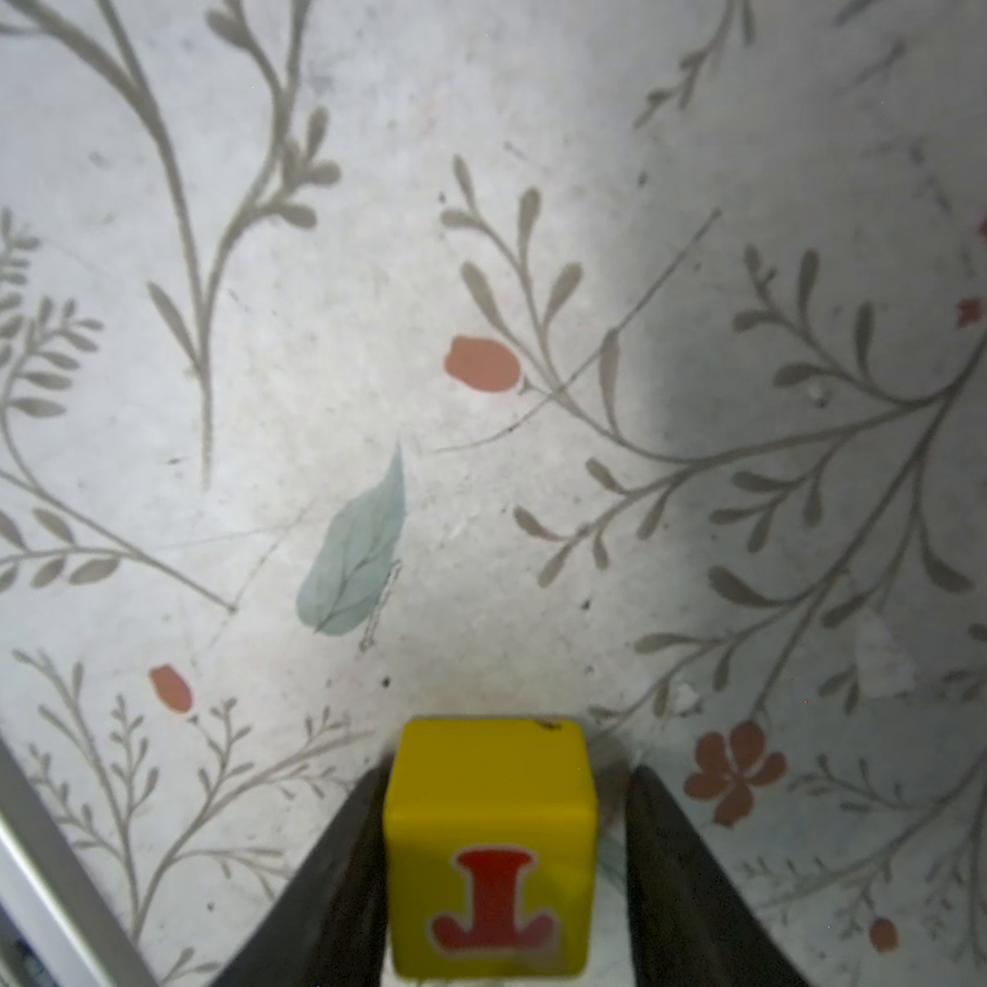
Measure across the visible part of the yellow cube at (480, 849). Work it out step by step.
Physical size ≈ 2.8 cm
Opposite edges: (386, 849), (595, 849)
Apparent size = 595 - 386 = 209 px
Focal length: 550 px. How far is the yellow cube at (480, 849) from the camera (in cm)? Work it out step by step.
Depth = focal length · physical size / apparent size = 550 · 2.8 / 209 = 7.4 cm
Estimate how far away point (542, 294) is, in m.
0.078
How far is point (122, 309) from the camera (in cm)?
7.7
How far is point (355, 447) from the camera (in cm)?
8.2
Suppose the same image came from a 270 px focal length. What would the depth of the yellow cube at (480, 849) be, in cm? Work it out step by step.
Depth = focal length · physical size / apparent size = 270 · 2.8 / 209 = 3.6 cm
